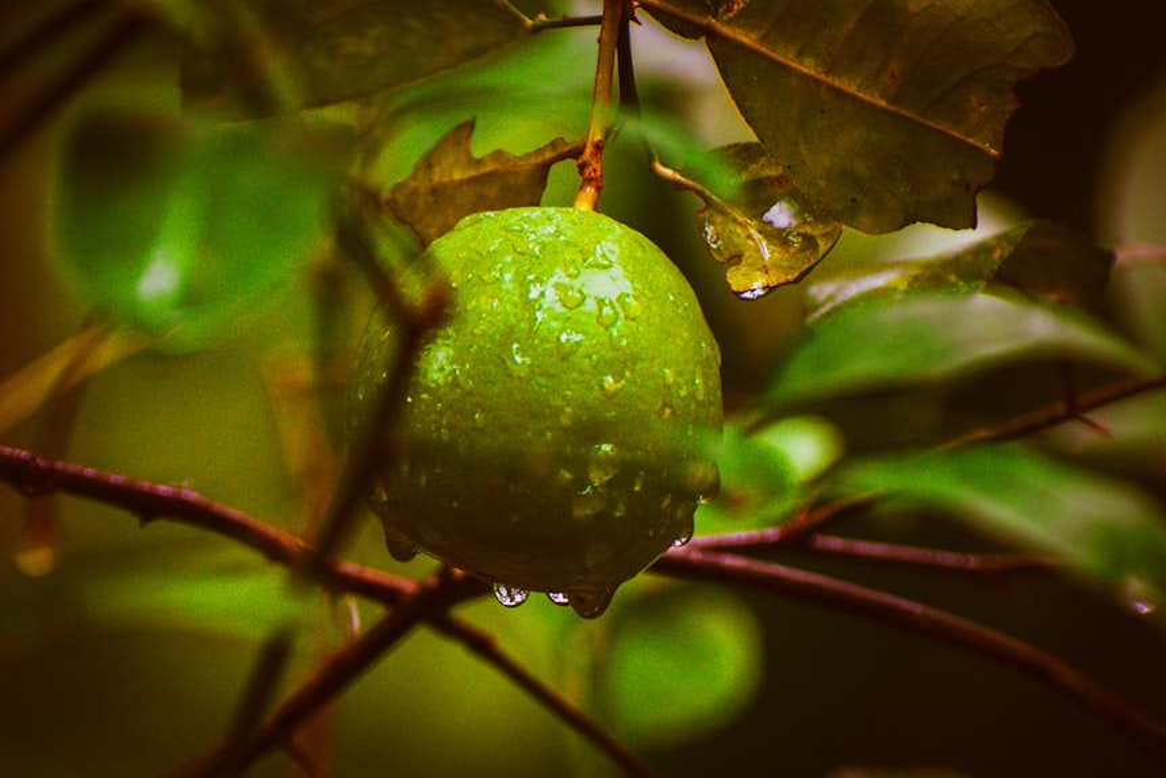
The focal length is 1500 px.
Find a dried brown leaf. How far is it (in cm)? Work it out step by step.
Pixel: (471, 181)
Opposite edges: (387, 204), (580, 149)
Span in the image = sqrt((580 - 387)^2 + (204 - 149)^2) = 201 px
Actual span ≈ 2.9 cm
Depth = focal length * actual span / span in the image = 1500 * 2.9 / 201 = 21.6 cm
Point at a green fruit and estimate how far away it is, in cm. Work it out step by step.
Pixel: (548, 407)
Opposite edges: (524, 598), (576, 213)
Span in the image = sqrt((576 - 524)^2 + (598 - 213)^2) = 388 px
Actual span ≈ 4.8 cm
Depth = focal length * actual span / span in the image = 1500 * 4.8 / 388 = 18.6 cm
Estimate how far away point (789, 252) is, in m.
0.195
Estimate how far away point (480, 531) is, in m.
0.183
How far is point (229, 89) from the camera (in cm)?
22.0
